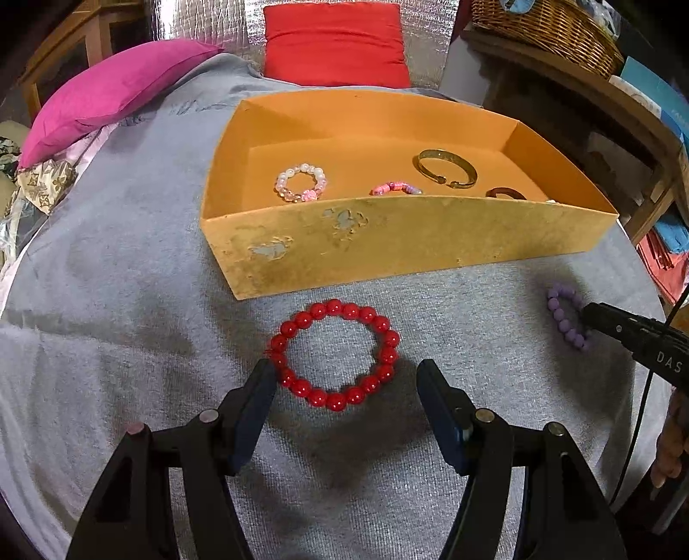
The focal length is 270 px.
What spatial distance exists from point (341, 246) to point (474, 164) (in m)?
0.241

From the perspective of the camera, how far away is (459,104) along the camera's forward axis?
0.769ft

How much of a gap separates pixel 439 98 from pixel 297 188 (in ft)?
1.830

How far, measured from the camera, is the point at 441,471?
10.1 cm

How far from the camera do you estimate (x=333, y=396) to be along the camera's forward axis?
0.391ft

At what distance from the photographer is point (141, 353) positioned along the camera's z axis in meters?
0.123

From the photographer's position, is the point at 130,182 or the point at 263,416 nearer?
the point at 263,416

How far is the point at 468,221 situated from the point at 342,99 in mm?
199

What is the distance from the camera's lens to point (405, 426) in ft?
0.375

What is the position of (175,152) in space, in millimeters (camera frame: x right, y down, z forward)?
(-218, -185, 253)

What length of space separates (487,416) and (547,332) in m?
0.120

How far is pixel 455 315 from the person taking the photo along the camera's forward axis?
0.147 m

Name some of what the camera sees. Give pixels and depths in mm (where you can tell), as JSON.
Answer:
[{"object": "orange box", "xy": [387, 245], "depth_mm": 133}, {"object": "grey cloth", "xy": [107, 301]}, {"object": "red bracelet", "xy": [333, 353]}]

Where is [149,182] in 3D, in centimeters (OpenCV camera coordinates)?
(-21.9, -12.7, 21.7)

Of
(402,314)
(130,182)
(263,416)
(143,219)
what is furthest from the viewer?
(130,182)

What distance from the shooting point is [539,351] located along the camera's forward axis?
0.445 ft

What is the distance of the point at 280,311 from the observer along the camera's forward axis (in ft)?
0.479

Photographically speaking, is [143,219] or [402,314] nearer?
[402,314]
